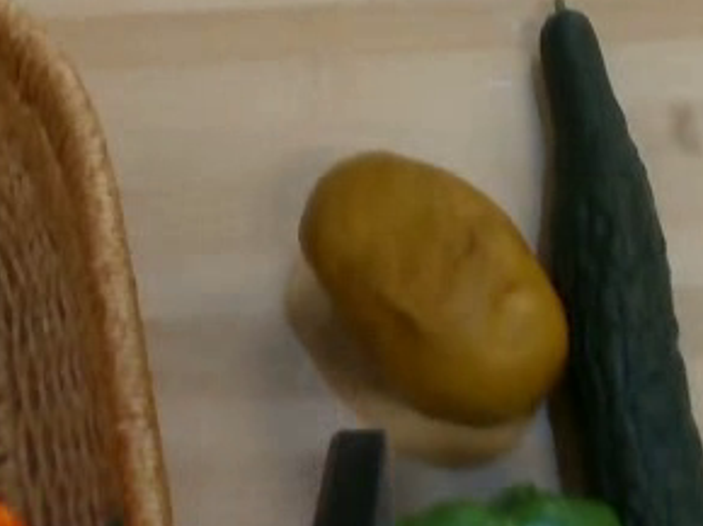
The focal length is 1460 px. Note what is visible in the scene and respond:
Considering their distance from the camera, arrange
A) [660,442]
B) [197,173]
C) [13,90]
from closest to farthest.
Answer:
[660,442], [13,90], [197,173]

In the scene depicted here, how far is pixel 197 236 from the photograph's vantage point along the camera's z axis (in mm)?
471

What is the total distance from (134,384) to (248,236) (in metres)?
0.12

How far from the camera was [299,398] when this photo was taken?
440mm

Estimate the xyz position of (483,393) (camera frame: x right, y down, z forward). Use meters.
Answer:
(0.035, 0.035, 0.391)

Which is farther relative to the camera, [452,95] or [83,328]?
[452,95]

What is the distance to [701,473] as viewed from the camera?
1.288 ft

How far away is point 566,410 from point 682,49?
0.15 metres

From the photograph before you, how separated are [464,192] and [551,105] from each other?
8.4 centimetres

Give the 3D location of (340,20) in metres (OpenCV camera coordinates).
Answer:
(-0.004, -0.085, 0.513)

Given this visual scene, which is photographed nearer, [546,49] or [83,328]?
[83,328]

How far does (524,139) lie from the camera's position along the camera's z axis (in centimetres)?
48.5

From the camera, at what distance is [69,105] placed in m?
0.40

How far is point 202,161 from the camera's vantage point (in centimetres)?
48.5

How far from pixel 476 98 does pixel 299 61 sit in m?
0.06

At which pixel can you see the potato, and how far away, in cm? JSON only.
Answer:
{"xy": [437, 282], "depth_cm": 39.0}

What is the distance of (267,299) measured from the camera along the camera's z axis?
45.7cm

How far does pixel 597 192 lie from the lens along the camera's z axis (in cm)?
44.2
